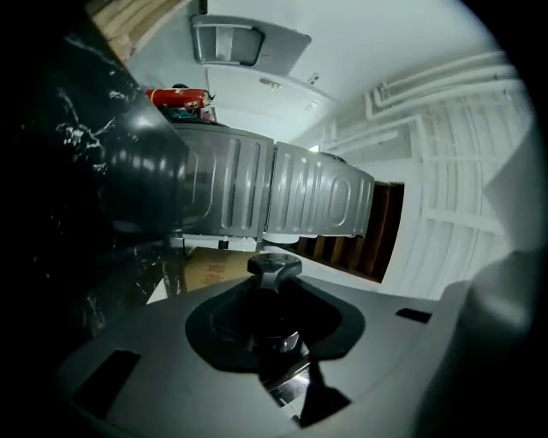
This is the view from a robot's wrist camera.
Q: depth of the point at (177,250)
Give it in inches. Answer in JSON.
A: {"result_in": 10.6}
Q: Depth-wise, which is further back, the point at (347,229) or the point at (247,187)? Answer in JSON.
A: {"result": "point at (347,229)"}
Q: More than 10 inches between the camera and the point at (256,180)? Answer in JSON.
A: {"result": true}
Q: Is it more than 30 inches from the camera to the point at (217,186)? Answer in JSON.
A: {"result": false}
